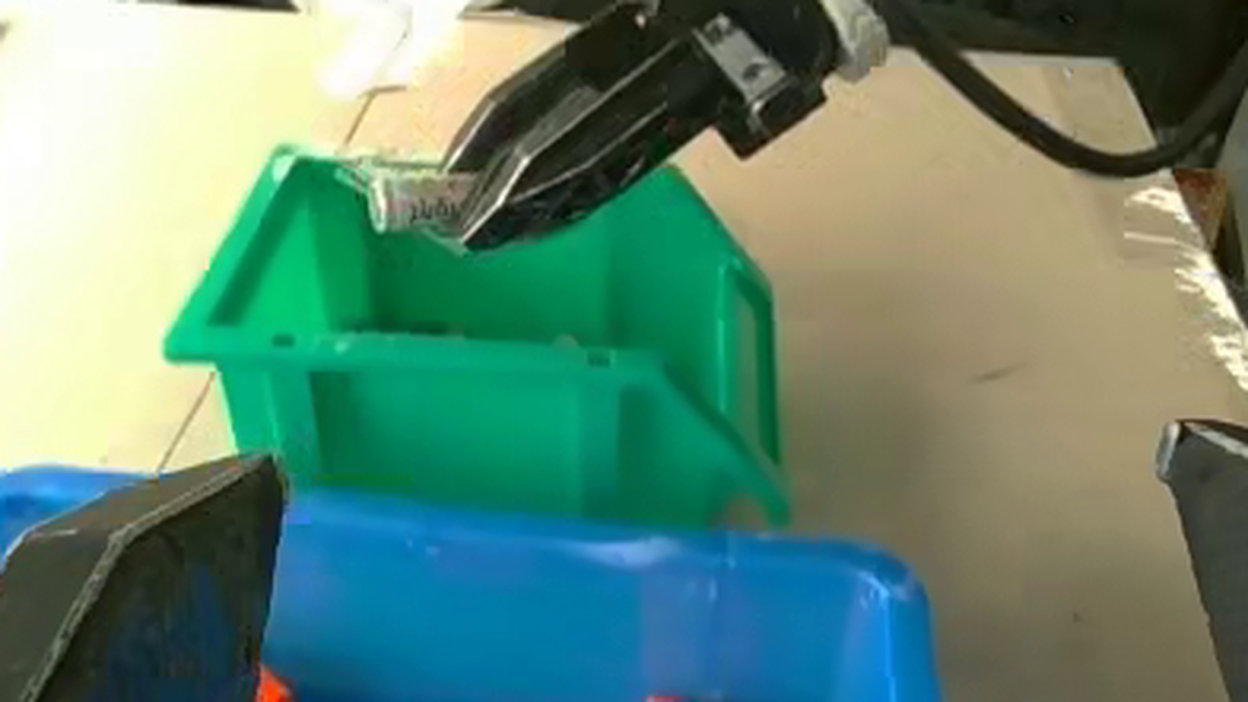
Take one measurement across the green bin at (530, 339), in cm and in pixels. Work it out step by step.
Physical size ≈ 18.2 cm
Opposite edges: (177, 322), (773, 352)
Size in pixels = √((773 - 177)² + (352 - 322)²) = 597 px
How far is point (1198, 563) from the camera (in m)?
0.097
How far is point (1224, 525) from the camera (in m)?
0.092
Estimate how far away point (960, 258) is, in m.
0.512
